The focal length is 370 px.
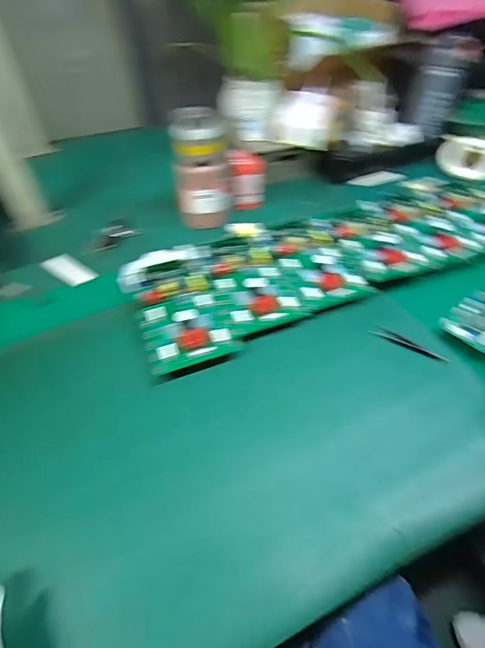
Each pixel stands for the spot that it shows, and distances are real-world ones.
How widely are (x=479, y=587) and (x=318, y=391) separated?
73.4cm

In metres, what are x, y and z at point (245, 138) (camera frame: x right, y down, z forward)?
(0.006, -0.438, 0.864)

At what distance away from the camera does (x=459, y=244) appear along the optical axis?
69.7 centimetres

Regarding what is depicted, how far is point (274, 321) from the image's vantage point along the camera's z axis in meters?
0.58

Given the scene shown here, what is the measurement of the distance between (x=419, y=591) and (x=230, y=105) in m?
1.29

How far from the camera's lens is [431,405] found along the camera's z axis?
52.6 centimetres

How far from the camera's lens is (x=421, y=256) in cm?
64.9

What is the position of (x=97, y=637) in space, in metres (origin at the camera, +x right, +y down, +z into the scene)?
(-0.158, 0.340, 0.398)

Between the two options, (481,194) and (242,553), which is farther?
(481,194)

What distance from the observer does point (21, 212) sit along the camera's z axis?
0.77 metres

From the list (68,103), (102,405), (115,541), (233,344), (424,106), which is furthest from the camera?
(68,103)

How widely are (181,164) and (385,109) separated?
613mm

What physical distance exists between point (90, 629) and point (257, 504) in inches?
9.55

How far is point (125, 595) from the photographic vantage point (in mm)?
435

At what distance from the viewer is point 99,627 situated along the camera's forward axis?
0.40m

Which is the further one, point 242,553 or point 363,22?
point 363,22

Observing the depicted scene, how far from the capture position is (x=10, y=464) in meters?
0.45

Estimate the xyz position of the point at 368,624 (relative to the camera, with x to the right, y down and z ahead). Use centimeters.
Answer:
(14.7, 35.0, 42.7)

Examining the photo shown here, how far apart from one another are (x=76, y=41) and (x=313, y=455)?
121.2 cm

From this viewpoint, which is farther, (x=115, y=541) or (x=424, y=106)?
(x=424, y=106)

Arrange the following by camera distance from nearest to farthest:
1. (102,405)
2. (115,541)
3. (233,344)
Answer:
1. (115,541)
2. (102,405)
3. (233,344)

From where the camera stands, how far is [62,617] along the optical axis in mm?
385

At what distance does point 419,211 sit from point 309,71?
0.40 m
